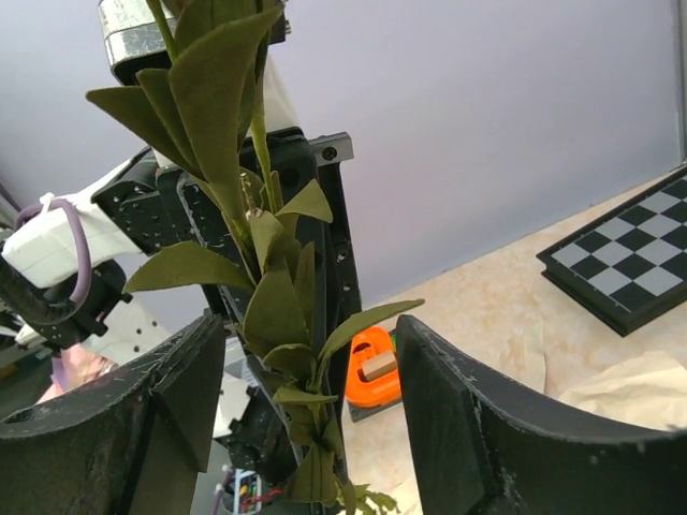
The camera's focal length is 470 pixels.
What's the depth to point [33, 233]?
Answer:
~0.374 m
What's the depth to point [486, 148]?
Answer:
~0.757 m
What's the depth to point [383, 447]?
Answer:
~0.608 m
